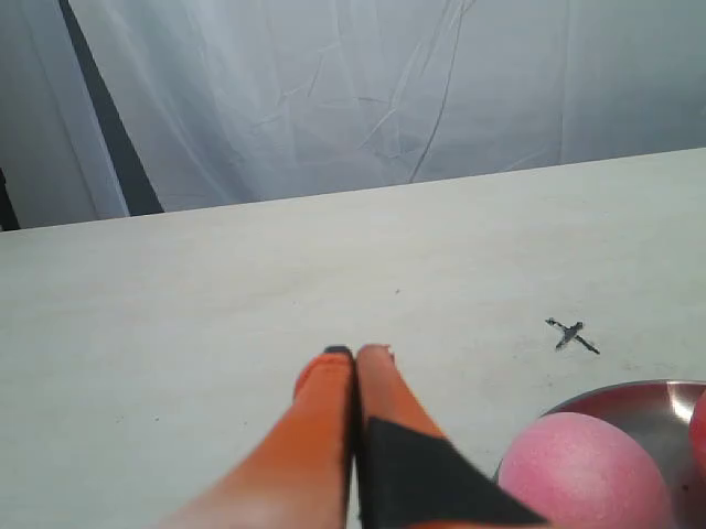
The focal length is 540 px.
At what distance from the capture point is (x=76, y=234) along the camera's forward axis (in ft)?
2.204

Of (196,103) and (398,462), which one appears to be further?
(196,103)

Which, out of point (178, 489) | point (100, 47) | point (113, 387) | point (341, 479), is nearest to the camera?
point (341, 479)

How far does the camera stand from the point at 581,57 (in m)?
0.757

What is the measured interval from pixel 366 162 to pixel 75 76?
414 millimetres

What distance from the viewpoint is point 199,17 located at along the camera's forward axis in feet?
2.227

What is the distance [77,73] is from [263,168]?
272 millimetres

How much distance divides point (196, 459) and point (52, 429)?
4.62 inches

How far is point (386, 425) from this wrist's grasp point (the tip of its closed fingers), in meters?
0.037

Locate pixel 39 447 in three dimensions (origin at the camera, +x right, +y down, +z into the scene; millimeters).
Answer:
(-213, 142, 375)

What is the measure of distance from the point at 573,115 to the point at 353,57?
335 millimetres

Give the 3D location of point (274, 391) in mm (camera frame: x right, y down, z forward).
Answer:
(-57, 112, 400)

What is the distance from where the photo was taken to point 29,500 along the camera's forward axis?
1.109 feet

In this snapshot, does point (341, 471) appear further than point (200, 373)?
No

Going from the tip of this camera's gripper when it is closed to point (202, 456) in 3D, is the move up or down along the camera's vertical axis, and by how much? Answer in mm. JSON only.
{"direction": "down", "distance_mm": 109}

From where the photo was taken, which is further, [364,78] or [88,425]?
[364,78]

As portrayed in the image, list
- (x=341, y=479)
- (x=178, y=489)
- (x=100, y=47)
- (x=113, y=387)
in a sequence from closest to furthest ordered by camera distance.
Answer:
(x=341, y=479) < (x=178, y=489) < (x=113, y=387) < (x=100, y=47)

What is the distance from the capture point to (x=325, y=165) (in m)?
0.811

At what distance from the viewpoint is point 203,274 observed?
1.834 ft

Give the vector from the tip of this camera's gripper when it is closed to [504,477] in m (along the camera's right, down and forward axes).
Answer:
(0.075, 0.086, 0.153)

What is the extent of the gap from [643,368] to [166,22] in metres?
0.638

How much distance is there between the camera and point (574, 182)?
67.4 cm

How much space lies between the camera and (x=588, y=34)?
741mm

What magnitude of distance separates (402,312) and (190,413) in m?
0.189

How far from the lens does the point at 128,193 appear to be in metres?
0.844

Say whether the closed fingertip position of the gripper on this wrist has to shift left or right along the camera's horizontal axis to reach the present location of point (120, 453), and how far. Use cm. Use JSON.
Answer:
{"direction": "left", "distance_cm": 15.5}

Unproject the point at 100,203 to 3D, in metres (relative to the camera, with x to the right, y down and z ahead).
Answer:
(-0.381, -0.056, 0.834)
